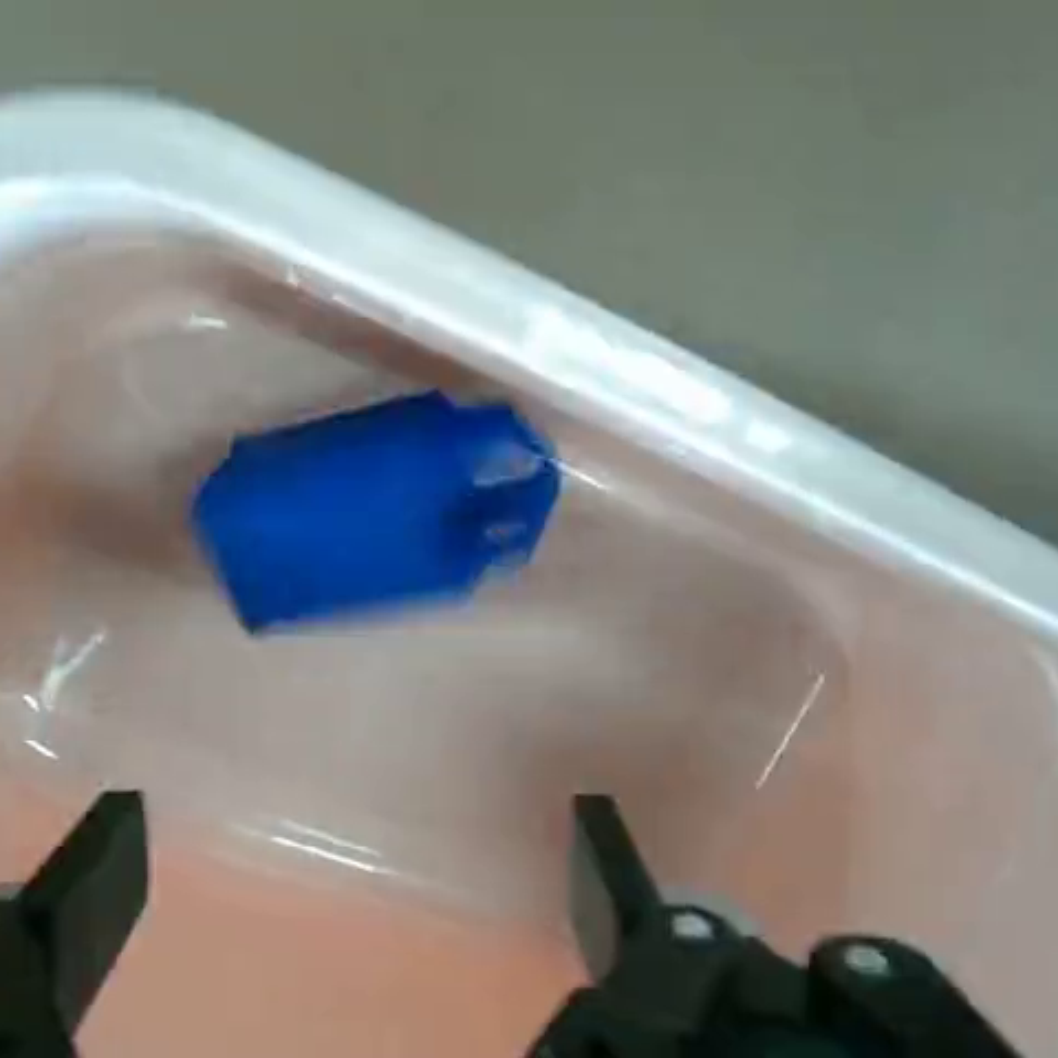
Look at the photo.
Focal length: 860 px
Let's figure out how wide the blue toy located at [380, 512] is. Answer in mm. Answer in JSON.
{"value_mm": 61}
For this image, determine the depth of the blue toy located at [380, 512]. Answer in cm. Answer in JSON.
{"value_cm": 24.6}
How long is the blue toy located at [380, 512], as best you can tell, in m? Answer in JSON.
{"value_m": 0.111}
